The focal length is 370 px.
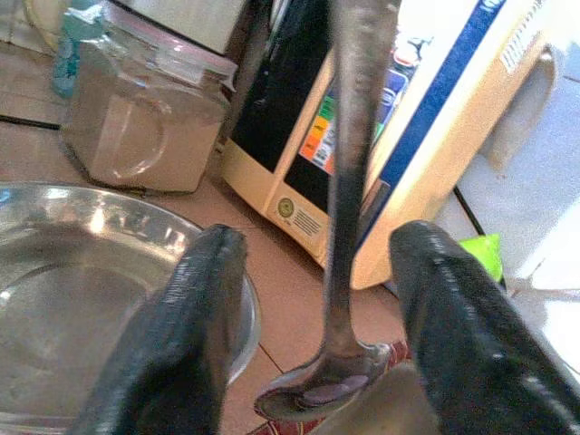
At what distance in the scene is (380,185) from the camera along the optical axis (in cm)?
29.8

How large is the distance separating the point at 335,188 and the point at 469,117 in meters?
0.257

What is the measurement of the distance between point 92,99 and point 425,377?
334mm

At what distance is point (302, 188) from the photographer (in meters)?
0.344

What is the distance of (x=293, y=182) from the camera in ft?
1.149

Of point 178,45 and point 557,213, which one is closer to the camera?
point 178,45

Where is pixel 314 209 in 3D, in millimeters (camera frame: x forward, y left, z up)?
(336, -22, 3)

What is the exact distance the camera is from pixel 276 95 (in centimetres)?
36.7

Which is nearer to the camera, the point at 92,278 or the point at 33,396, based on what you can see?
the point at 33,396

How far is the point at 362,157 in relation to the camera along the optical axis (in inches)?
2.40

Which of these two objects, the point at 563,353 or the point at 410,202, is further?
the point at 563,353

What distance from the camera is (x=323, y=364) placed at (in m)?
0.103

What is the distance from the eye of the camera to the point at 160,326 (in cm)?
6.0

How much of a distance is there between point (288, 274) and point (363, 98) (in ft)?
0.942

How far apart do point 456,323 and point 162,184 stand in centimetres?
31.8

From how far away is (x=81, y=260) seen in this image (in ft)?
0.744

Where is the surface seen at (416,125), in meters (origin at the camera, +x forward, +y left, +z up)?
(0.281, -0.098, 0.068)
